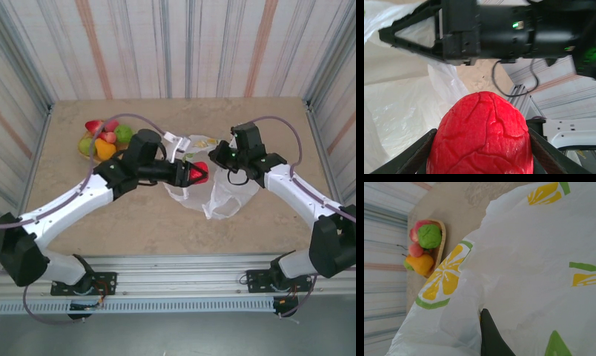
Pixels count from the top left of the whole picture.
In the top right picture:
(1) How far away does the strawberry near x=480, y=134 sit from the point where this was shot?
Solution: 70 mm.
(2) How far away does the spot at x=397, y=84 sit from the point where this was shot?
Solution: 307 mm.
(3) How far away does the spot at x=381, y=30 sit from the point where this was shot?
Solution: 146 mm.
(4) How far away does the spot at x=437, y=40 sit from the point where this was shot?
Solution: 133 mm.
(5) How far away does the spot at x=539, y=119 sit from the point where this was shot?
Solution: 392 mm.
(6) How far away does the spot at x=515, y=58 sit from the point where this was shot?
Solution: 157 mm.
